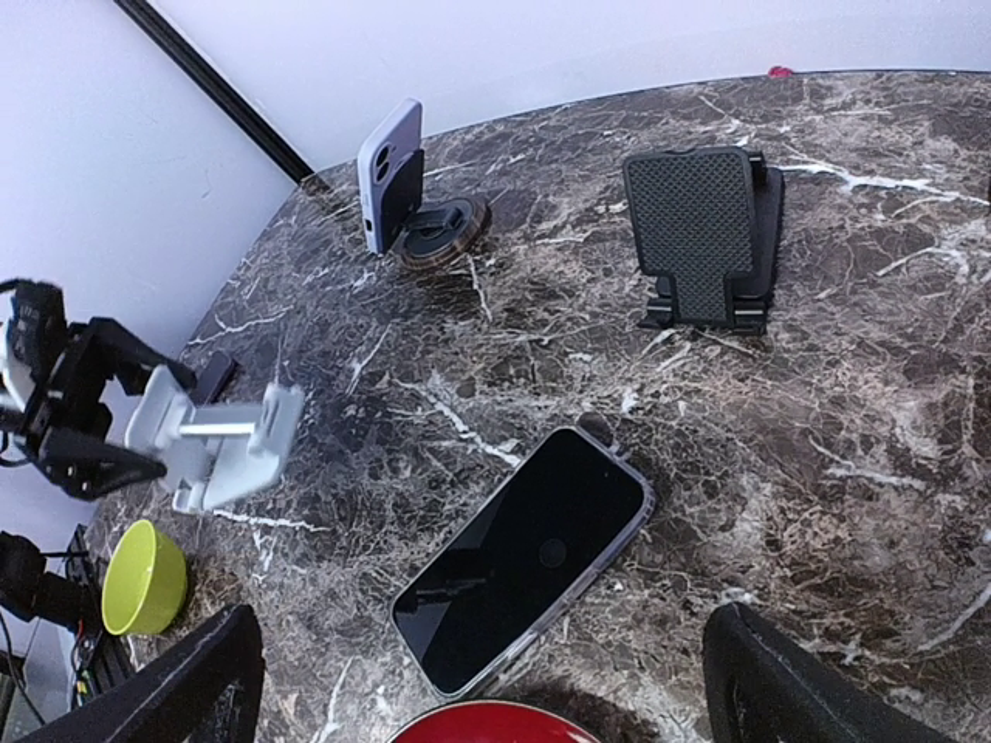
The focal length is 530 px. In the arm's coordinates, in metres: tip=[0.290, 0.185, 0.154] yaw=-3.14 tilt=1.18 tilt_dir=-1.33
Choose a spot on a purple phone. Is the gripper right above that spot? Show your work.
Purple phone: pixel (390, 167)
Going straight down, the gripper lands at: (657, 679)
Gap right in the picture ≈ -0.111 m
Gap up in the picture ≈ 0.349 m
Picture right, in the arm's axes = (cos(yaw), sin(yaw)) = (cos(-3.14), sin(-3.14)) = (-1.000, -0.002)
Picture up, in the arm's axes = (-sin(yaw), cos(yaw)) = (0.002, -1.000)
Move = gap right · picture right + gap up · picture up = -0.111 · (-1.000, -0.002) + 0.349 · (0.002, -1.000) = (0.112, -0.349) m
Goal = tip + move = (0.290, 0.185) + (0.112, -0.349) = (0.402, -0.164) m
Length of the move = √(0.112² + (-0.349)²) = 0.367 m
Lined up (within 0.02 m)? 0.367 ≥ 0.02, so no
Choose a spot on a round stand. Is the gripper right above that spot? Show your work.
Round stand: pixel (440, 229)
Going straight down, the gripper lands at: (657, 679)
Gap right in the picture ≈ -0.119 m
Gap up in the picture ≈ 0.365 m
Picture right, in the arm's axes = (cos(yaw), sin(yaw)) = (cos(-3.14), sin(-3.14)) = (-1.000, -0.002)
Picture up, in the arm's axes = (-sin(yaw), cos(yaw)) = (0.002, -1.000)
Move = gap right · picture right + gap up · picture up = -0.119 · (-1.000, -0.002) + 0.365 · (0.002, -1.000) = (0.120, -0.365) m
Goal = tip + move = (0.290, 0.185) + (0.120, -0.365) = (0.410, -0.180) m
Length of the move = √(0.120² + (-0.365)²) = 0.384 m
Lined up (within 0.02 m)? 0.384 ≥ 0.02, so no
